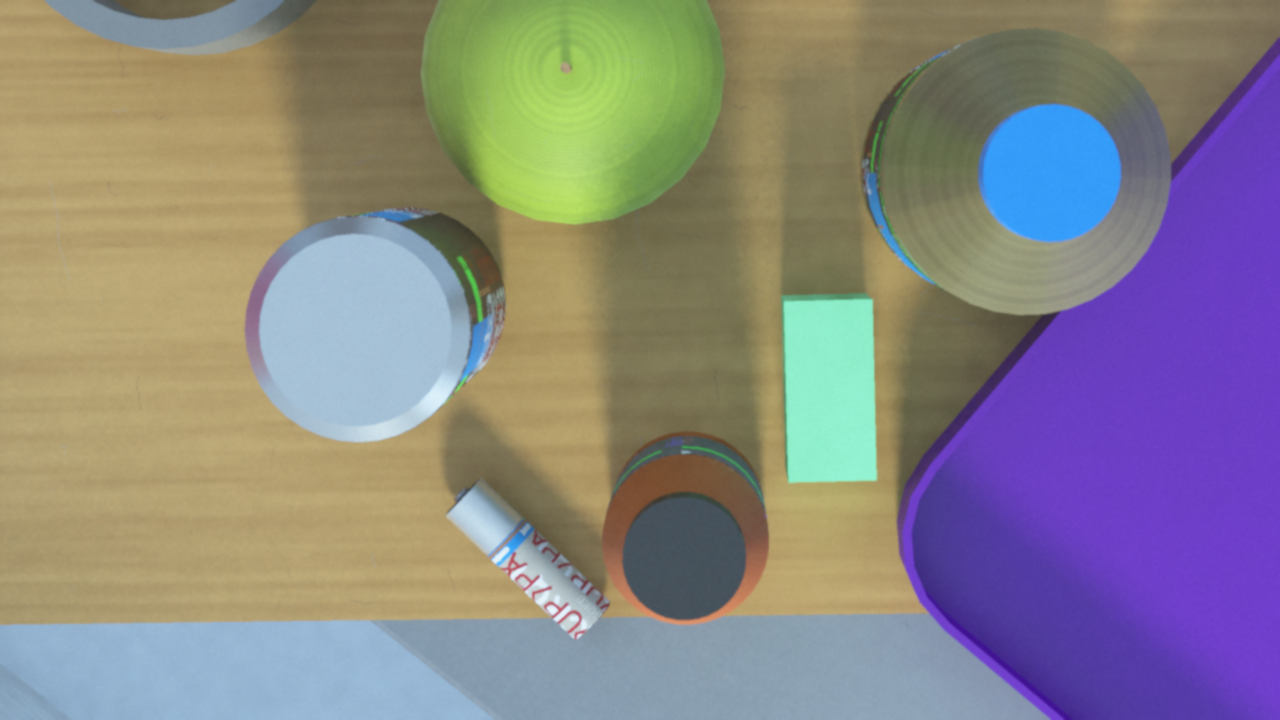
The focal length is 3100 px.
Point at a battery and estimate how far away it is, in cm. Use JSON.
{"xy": [527, 558], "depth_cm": 84.5}
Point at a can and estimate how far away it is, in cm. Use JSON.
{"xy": [373, 321], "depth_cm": 72.1}
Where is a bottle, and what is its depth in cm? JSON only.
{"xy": [1018, 171], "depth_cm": 67.6}
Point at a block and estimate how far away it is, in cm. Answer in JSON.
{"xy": [828, 387], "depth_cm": 81.8}
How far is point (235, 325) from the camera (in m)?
0.86
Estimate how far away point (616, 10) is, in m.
0.78
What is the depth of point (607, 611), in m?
0.86
